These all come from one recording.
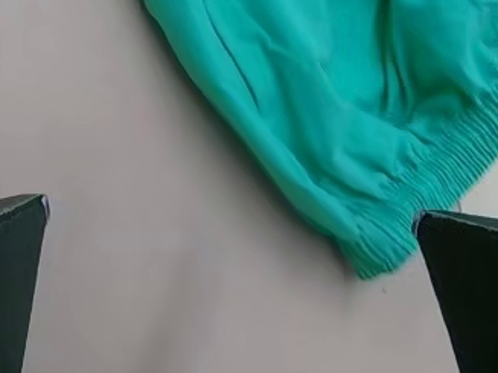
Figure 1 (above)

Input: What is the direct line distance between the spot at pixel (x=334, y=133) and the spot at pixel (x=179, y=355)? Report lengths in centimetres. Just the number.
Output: 10.5
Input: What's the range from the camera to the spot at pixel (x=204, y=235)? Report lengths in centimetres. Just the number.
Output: 21.6
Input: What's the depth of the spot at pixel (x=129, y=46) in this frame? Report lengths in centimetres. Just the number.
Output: 20.9
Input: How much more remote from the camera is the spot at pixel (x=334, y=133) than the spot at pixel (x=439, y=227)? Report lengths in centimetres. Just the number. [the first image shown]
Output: 14.3
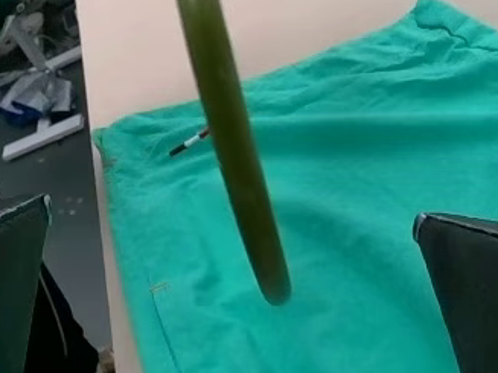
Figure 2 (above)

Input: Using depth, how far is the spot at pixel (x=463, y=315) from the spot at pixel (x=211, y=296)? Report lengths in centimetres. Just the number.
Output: 21.3
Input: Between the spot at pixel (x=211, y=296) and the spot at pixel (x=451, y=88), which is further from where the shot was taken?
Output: spot at pixel (x=451, y=88)
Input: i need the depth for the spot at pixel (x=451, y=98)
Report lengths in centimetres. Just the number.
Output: 34.1
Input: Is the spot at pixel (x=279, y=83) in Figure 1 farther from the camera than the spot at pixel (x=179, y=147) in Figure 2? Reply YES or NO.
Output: NO
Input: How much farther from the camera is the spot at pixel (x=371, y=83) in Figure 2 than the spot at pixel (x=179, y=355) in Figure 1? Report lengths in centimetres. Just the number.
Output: 16.6
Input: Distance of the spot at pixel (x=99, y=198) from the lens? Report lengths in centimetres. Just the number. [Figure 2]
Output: 38.3
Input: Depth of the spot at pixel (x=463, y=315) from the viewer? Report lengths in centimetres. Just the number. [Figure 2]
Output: 9.3
